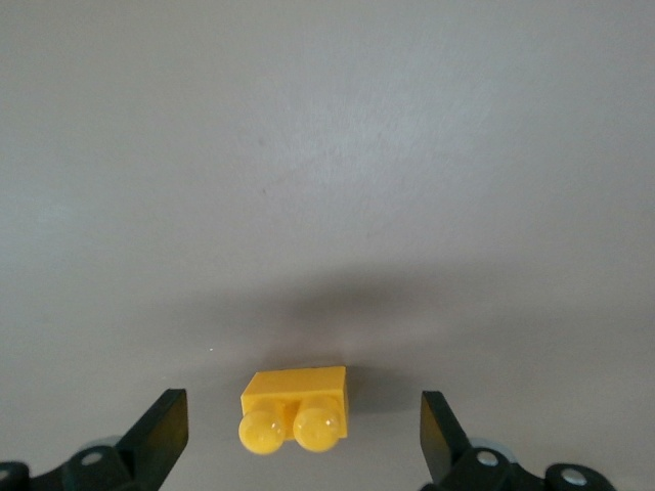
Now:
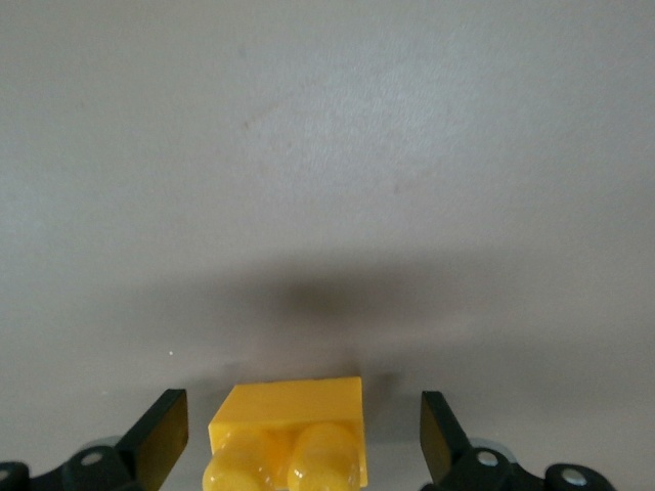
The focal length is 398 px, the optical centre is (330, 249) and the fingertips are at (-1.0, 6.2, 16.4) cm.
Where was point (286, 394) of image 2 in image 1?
[292, 378]
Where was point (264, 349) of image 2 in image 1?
[277, 346]
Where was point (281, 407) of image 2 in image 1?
[289, 385]
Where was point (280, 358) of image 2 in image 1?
[288, 353]
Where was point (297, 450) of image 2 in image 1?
[299, 412]
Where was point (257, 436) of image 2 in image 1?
[272, 403]
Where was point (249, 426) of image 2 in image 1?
[267, 397]
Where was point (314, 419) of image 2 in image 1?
[311, 392]
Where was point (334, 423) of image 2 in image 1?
[324, 395]
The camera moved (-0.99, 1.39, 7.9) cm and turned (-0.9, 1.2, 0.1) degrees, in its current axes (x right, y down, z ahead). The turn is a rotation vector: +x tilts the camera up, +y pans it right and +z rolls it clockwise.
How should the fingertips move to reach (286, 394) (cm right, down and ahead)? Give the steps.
Match in image 1: (292, 378)
Lens distortion: small
Without the rotation = (292, 378) rotated by (0.9, -1.2, -0.1) degrees = (284, 371)
Disparity in y = 371 - 394 = -23 px
Pixels from centre = 371 - 249 = 122 px
Depth = (focal length · move down - pixels from centre · move ahead) / disparity = (398 · 1.39 - 122 · 7.9) / (-23) = (553.22 - 963.8) / (-23) = -410.58 / (-23) = 17.9 cm
Right of the camera = (x - centre x) · depth / focal length = (286 - 330) · 17.9 / 398 = -2.0 cm
Down from the camera = (y - centre y) · depth / focal length = (394 - 249) · 17.9 / 398 = 6.5 cm
Offset = (right, down, depth) - fingertips = (-2.0, 6.5, 17.9) - (-1.0, 6.2, 16.4) = (-1.0, 0.3, 1.5) cm
If I closed now, would that point be between the fingertips? maybe
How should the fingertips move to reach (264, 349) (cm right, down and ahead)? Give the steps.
Match in image 1: (277, 346)
Lens distortion: small
Without the rotation = (277, 346) rotated by (0.9, -1.2, -0.1) degrees = (269, 340)
Disparity in y = 340 - 349 = -9 px, too small to triangulate
Depth ≈ 18.9 cm
Right of the camera = (x - centre x) · depth / focal length = (264 - 330) · 18.9 / 398 = -3.1 cm
Down from the camera = (y - centre y) · depth / focal length = (349 - 249) · 18.9 / 398 = 4.7 cm
Offset = (right, down, depth) - fingertips = (-3.1, 4.7, 18.9) - (-1.0, 6.2, 16.4) = (-2.1, -1.5, 2.5) cm
If I closed now, would that point be between the fingertips? no
